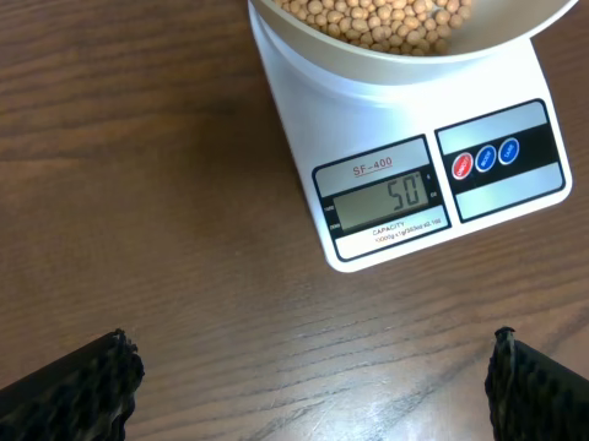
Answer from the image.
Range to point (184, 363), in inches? Approximately 9 inches.
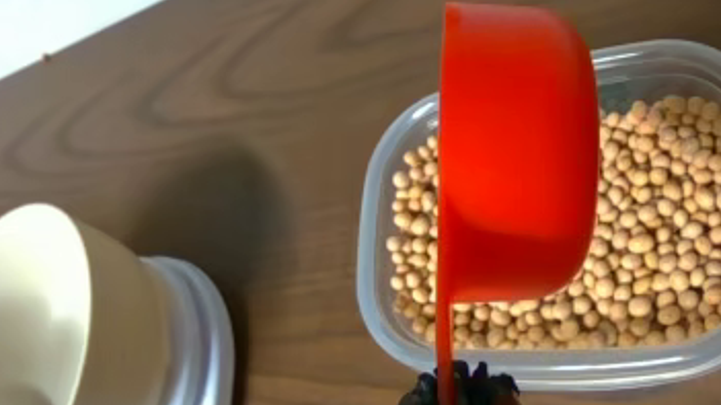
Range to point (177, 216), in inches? Approximately 19 inches.
